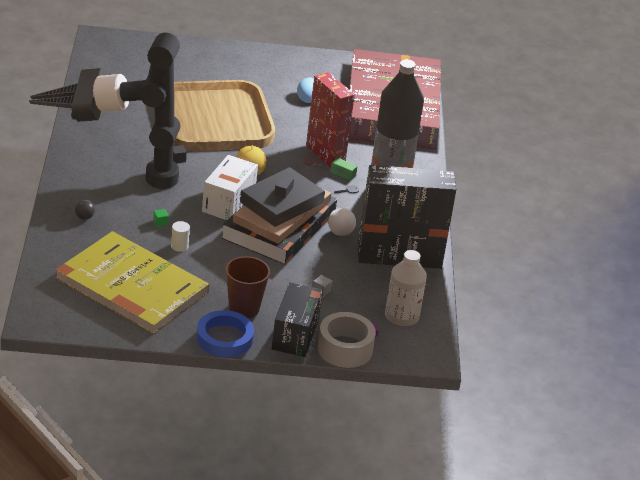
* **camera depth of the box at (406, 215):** 11 ft.
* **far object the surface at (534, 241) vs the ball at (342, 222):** The surface at (534, 241).
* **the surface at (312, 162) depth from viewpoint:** 12 ft.
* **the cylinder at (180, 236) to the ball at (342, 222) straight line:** 1 ft.
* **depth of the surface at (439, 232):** 11 ft.
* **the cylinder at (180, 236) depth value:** 11 ft.
